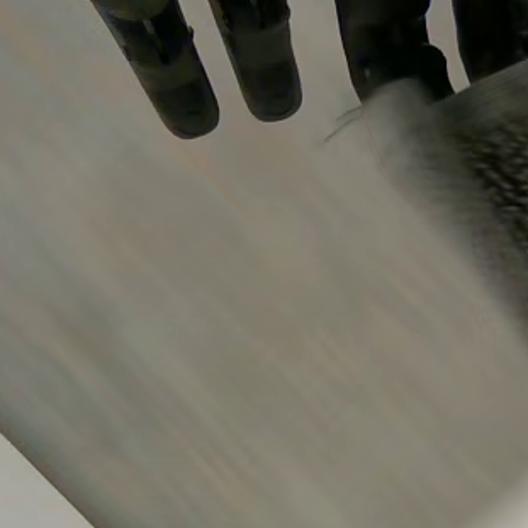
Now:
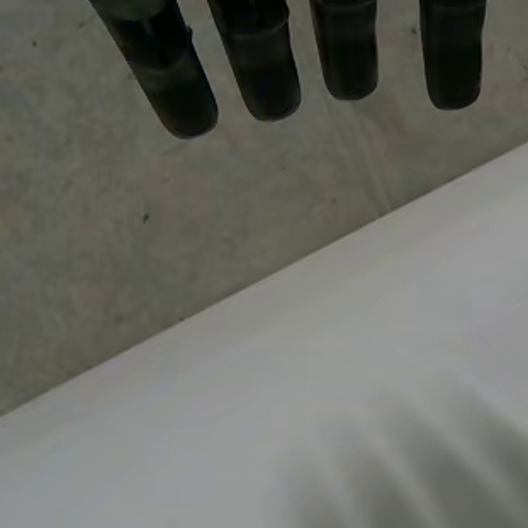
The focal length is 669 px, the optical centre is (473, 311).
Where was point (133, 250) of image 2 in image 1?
[510, 410]
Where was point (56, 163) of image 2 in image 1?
[436, 346]
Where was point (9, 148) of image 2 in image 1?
[397, 343]
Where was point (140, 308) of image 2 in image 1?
[524, 464]
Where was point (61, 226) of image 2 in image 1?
[448, 403]
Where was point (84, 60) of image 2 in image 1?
[444, 247]
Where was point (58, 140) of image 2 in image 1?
[434, 324]
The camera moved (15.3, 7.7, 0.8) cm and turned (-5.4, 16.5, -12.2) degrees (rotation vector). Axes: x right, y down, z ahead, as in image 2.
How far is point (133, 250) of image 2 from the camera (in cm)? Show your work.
Same point in image 1: (510, 410)
Lens distortion: small
With the camera's turn undone = (510, 410) rotated by (5.4, -16.5, 12.2) degrees = (301, 333)
Parallax in x = 301 − 133 = 168 px
Pixels from centre = 301 − 473 = -172 px
Depth = (focal length × move right − pixels from centre × move ahead) ÷ parallax = (669 × 15.3 − (-172) × 0.8) ÷ 168 = (10235.7 − (-137.6)) ÷ 168 = 10373.3 ÷ 168 = 61.7 cm
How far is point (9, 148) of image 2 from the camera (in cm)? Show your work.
Same point in image 1: (397, 343)
Lens distortion: too large to triangulate
Estimated depth ≈ 55.1 cm
